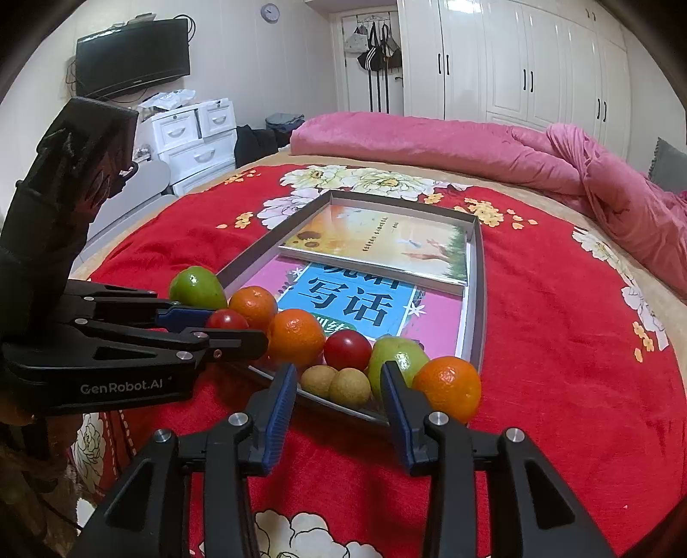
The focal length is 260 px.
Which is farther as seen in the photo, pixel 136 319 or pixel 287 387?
pixel 136 319

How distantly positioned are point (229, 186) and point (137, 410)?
51.1cm

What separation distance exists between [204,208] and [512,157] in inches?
28.61

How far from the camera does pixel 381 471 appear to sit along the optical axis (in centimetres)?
12.8

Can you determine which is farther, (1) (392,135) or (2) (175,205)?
(1) (392,135)

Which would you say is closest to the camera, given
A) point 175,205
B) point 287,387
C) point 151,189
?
point 287,387

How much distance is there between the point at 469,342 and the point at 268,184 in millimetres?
470

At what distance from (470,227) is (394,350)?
0.252 meters

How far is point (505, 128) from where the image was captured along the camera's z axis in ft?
2.647

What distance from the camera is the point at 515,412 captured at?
13.8 centimetres

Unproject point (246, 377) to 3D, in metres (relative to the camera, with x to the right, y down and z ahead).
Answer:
(-0.066, 0.054, 0.170)

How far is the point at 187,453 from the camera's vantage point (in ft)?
0.198

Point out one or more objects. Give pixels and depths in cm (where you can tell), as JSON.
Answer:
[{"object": "green apple", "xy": [397, 356]}, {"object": "orange", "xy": [449, 388], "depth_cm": 10.8}, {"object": "television", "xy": [133, 52]}]

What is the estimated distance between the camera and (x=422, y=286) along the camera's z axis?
243 mm

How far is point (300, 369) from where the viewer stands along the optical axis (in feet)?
0.534

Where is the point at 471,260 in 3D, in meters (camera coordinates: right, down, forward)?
(0.143, -0.044, 0.261)

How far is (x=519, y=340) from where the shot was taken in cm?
18.3

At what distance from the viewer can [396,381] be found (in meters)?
0.098
